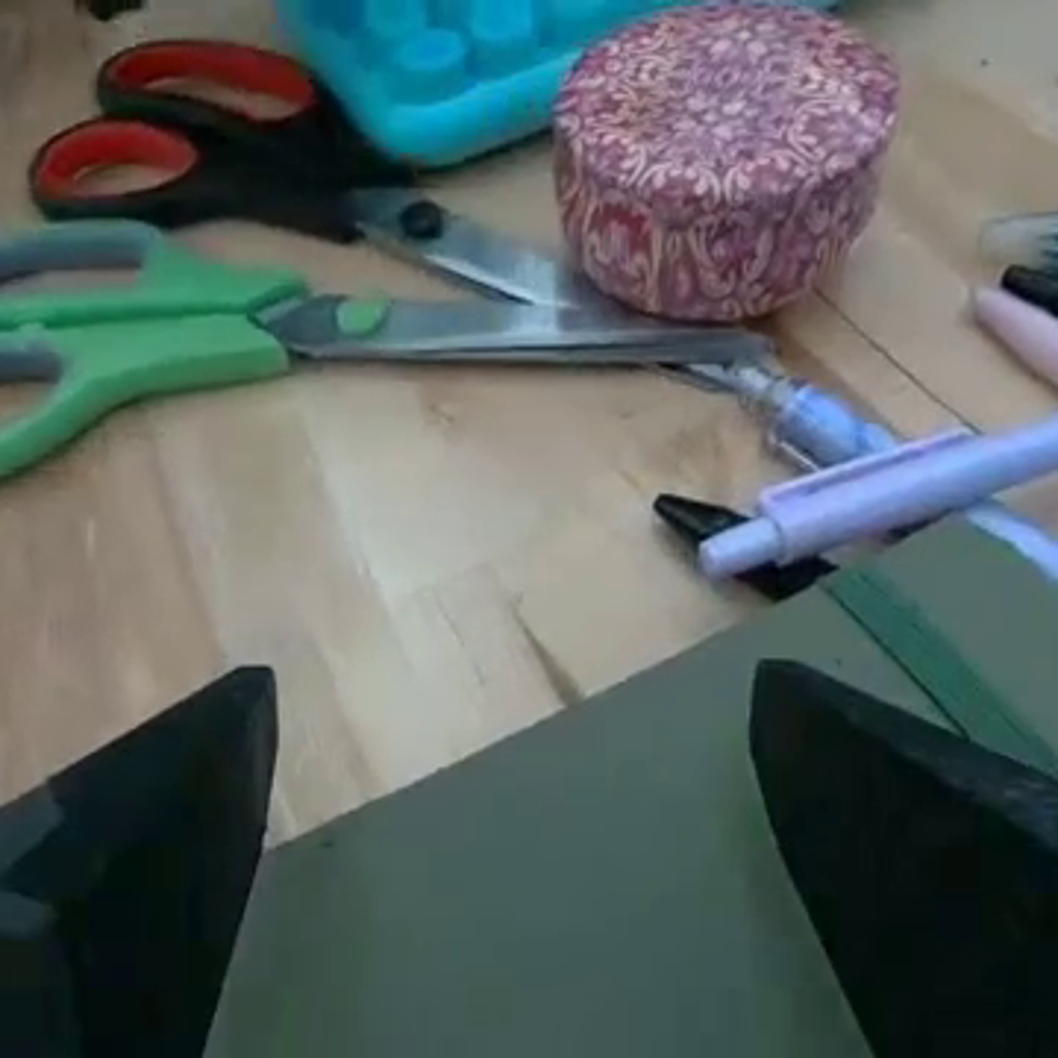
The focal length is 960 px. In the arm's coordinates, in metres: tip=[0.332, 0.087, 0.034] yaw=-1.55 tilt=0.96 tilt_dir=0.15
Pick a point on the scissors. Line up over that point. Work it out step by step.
Scissors: at (204, 324)
Going straight down, the gripper lands at: (525, 750)
Error right in the picture ≈ -0.067 m
Error up in the picture ≈ 0.110 m
Picture right, in the arm's axes = (cos(yaw), sin(yaw)) = (cos(-1.55), sin(-1.55)) = (0.021, -1.000)
Picture up, in the arm's axes = (-sin(yaw), cos(yaw)) = (1.000, 0.021)
Move = error right * picture right + error up * picture up = -0.067 * (0.021, -1.000) + 0.110 * (1.000, 0.021) = (0.109, 0.069) m
New position = tip + move = (0.332, 0.087) + (0.109, 0.069) = (0.441, 0.156) m
Length of the move = sqrt(0.109^2 + 0.069^2) = 0.129 m
Lined up already (within 0.02 m)? 0.129 >= 0.02, so no
